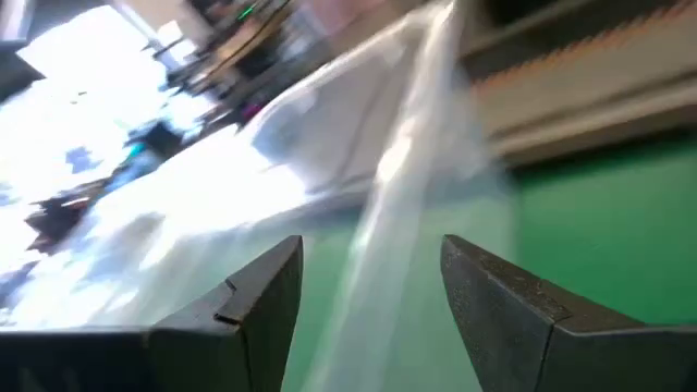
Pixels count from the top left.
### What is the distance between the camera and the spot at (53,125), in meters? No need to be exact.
About 3.12 meters.

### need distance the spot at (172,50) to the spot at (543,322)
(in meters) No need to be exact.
Just about 3.76 meters.

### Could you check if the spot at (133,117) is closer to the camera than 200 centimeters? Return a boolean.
False

